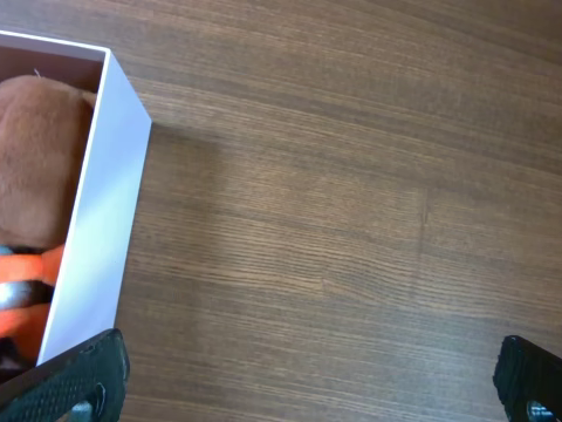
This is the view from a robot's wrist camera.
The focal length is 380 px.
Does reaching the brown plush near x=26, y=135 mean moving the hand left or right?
left

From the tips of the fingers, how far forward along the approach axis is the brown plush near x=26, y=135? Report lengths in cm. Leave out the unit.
12.8

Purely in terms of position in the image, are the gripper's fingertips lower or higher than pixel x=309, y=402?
higher

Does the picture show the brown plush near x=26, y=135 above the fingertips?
yes

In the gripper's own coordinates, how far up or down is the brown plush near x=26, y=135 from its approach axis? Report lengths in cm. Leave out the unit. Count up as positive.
2.3

